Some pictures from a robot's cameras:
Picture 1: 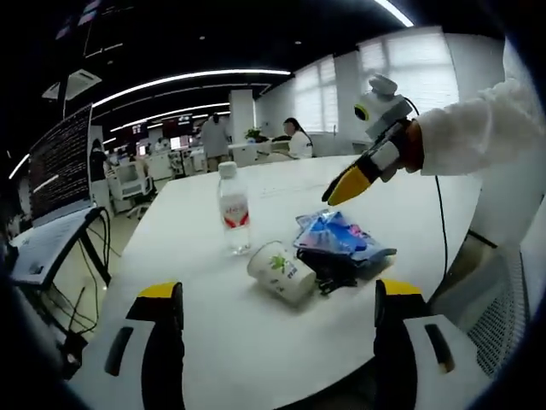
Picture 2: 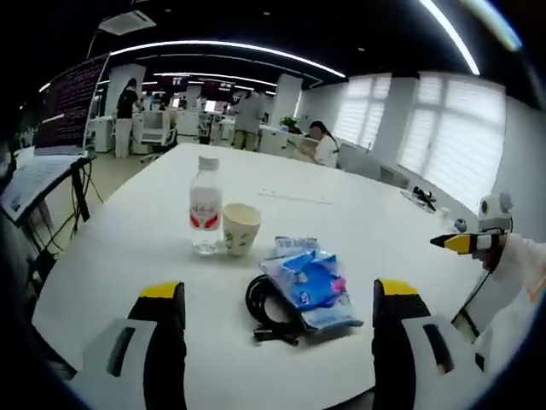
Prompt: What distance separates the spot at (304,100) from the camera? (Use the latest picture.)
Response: 643.0 centimeters.

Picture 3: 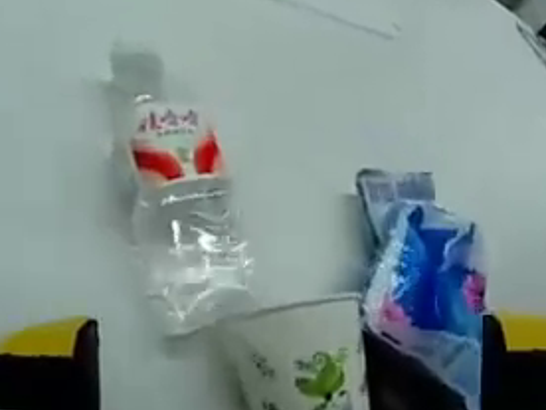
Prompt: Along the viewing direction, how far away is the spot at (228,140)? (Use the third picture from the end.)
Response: I'd estimate 295.3 centimeters.

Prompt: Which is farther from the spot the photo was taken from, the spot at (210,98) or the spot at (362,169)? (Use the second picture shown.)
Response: The spot at (210,98) is deeper.

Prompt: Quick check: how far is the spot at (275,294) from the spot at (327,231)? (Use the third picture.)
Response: Straight line: 7.2 centimeters.

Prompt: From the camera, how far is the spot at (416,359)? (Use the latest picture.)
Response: The camera is 22.4 centimeters from the spot at (416,359).

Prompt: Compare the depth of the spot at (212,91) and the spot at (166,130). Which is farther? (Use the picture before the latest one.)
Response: It would be the spot at (212,91).

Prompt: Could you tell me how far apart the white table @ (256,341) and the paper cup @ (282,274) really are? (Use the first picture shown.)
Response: Just about 10.0 centimeters.

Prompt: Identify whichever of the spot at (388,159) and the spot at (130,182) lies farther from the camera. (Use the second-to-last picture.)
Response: the spot at (388,159)

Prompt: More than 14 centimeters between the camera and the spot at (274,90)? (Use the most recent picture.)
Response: Yes.

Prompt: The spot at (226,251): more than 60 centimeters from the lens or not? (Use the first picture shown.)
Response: No.

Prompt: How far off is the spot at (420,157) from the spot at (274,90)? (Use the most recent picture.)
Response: Looks like 17.9 centimeters.

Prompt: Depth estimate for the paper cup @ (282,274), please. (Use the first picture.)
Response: That's 22.9 centimeters.

